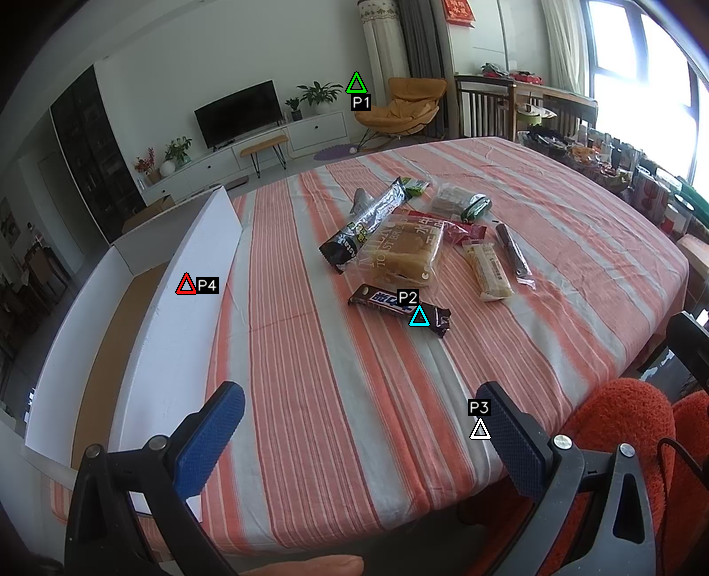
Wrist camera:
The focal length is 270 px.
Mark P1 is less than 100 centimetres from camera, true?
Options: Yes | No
No
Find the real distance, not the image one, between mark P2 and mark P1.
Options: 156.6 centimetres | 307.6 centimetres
307.6 centimetres
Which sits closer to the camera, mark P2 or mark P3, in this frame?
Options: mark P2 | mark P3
mark P3
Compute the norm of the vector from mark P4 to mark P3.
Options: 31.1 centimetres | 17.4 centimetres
31.1 centimetres
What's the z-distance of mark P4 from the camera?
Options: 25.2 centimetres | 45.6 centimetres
25.2 centimetres
